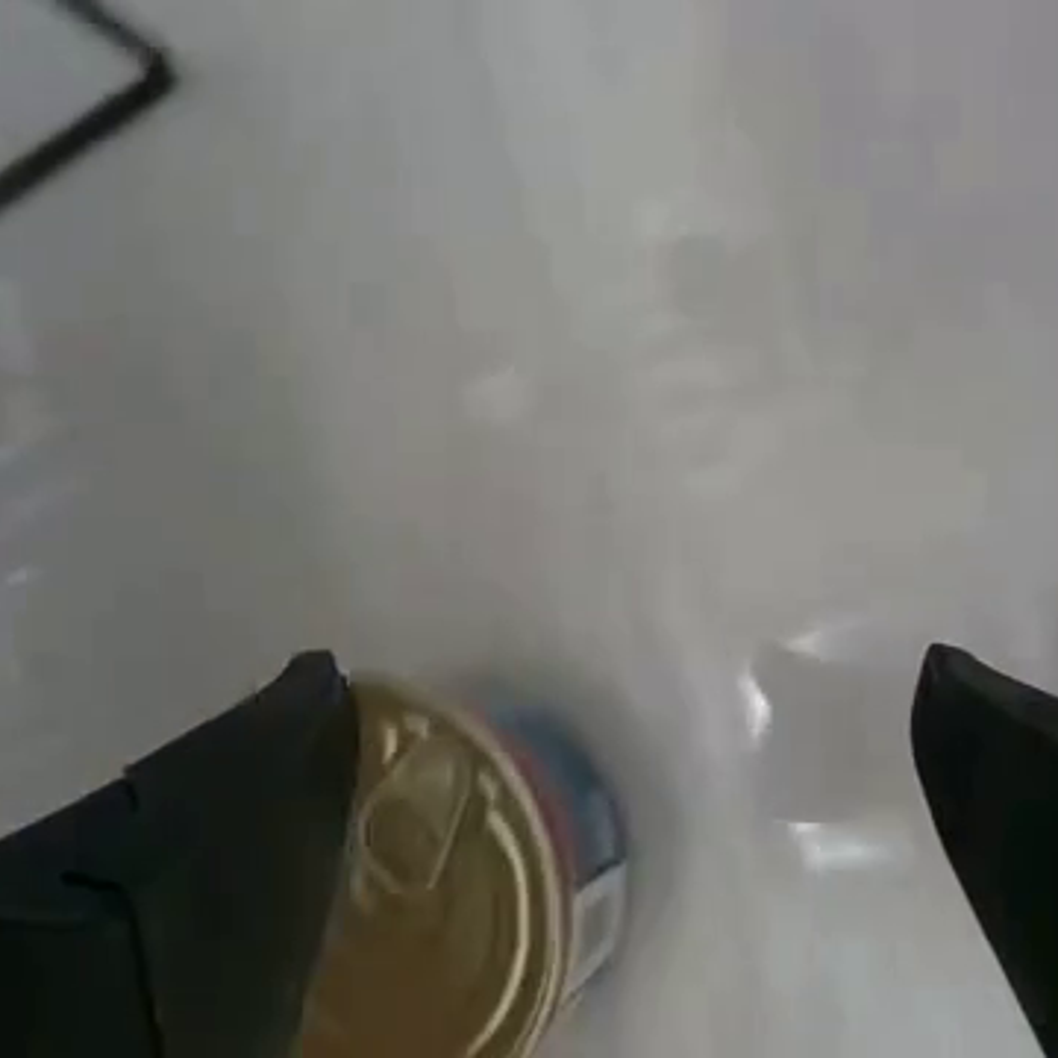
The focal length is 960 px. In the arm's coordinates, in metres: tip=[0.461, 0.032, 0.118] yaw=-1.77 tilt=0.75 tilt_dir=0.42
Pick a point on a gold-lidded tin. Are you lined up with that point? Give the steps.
Gold-lidded tin: at (456, 965)
Spot straight below the gripper: (829, 735)
Error right in the picture ≈ -0.063 m
Error up in the picture ≈ -0.043 m
Picture right, in the arm's axes = (cos(yaw), sin(yaw)) = (cos(-1.77), sin(-1.77)) = (-0.198, -0.980)
Picture up, in the arm's axes = (-sin(yaw), cos(yaw)) = (0.980, -0.198)
Move = error right × picture right + error up × picture up = -0.063 × (-0.198, -0.980) + (-0.043) × (0.980, -0.198) = (-0.030, 0.070) m
New position = tip + move = (0.461, 0.032) + (-0.030, 0.070) = (0.431, 0.102) m
Length of the move = √((-0.030)² + 0.070²) = 0.076 m
Lined up (within 0.02 m)? 0.076 ≥ 0.02, so no
